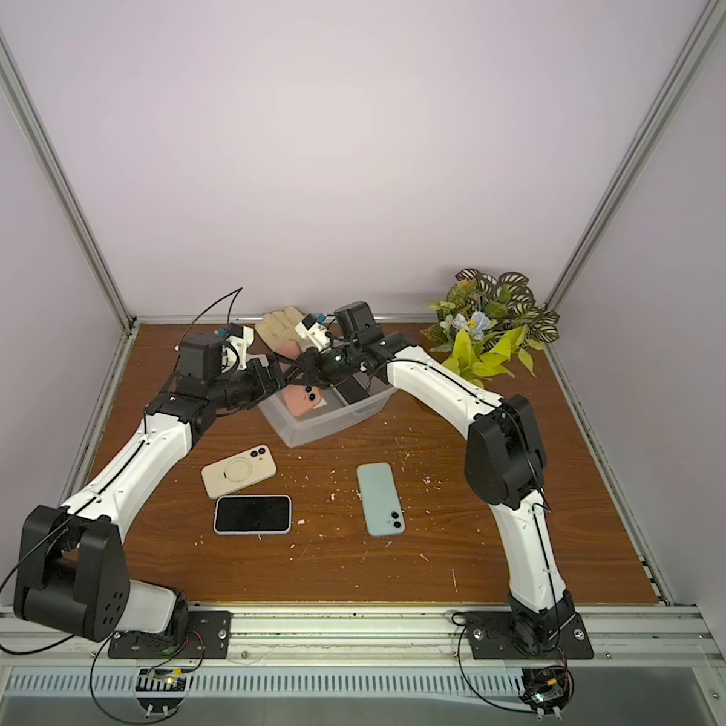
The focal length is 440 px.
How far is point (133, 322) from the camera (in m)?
1.268
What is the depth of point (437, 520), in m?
0.880
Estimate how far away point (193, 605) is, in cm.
79.7
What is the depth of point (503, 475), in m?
0.567
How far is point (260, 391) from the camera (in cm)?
72.5
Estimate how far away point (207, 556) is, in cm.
84.5
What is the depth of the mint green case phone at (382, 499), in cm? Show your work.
Physical size ≈ 14.8 cm
Endpoints: (375, 463), (388, 535)
Apparent size = √((388 − 375)² + (535 − 463)²) = 73 px
Distance from the camera = focal length × physical size ÷ apparent size = 440 × 14.8 ÷ 73 = 89.2 cm
